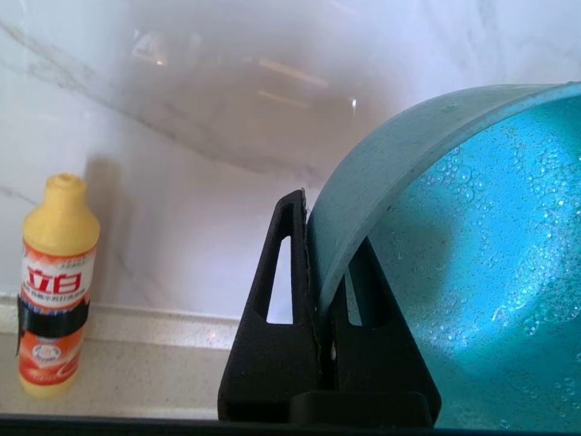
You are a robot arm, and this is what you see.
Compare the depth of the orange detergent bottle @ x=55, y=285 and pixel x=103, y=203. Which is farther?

pixel x=103, y=203

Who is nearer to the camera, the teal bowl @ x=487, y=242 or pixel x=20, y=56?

teal bowl @ x=487, y=242

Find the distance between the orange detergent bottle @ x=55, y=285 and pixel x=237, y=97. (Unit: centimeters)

24.1

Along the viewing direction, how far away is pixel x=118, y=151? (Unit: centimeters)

38.9

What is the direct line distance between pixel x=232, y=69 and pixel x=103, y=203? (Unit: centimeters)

19.5

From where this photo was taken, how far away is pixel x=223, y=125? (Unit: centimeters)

40.4

